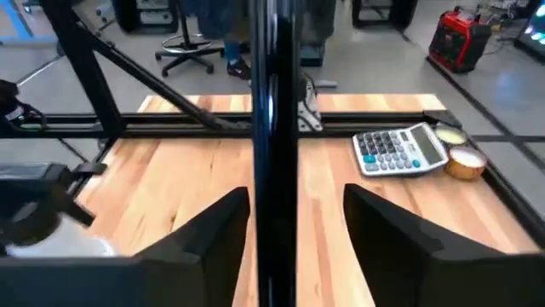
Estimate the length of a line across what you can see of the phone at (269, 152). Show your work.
True size ≈ 1.3 cm
Endpoints: (254, 153), (297, 152)
Size in the image = √((297 − 254)² + (153 − 152)²) = 43 px
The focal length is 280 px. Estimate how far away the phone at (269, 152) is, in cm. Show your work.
Depth = focal length × true size / size in the image = 280 × 1.3 / 43 = 8.5 cm
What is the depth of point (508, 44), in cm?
282.9
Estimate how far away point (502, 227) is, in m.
0.41
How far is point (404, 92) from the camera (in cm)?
212.6
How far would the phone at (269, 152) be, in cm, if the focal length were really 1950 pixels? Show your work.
Depth = focal length × true size / size in the image = 1950 × 1.3 / 43 = 59.0 cm
